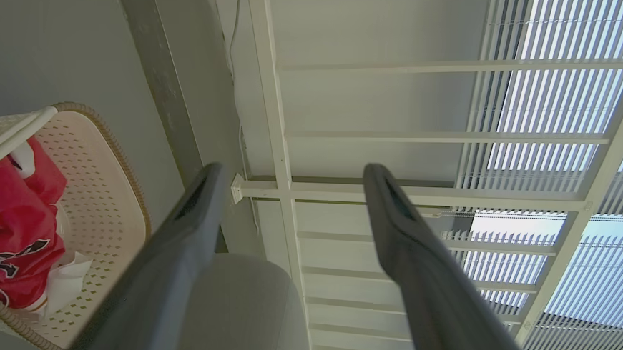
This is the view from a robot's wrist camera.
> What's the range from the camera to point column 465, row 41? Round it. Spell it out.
ninety-nine centimetres
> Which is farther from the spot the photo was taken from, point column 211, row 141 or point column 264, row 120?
point column 264, row 120
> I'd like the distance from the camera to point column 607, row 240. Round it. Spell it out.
one hundred twenty-five centimetres
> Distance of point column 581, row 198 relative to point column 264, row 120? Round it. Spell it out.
ninety-six centimetres
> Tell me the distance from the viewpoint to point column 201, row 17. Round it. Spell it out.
eighty-five centimetres
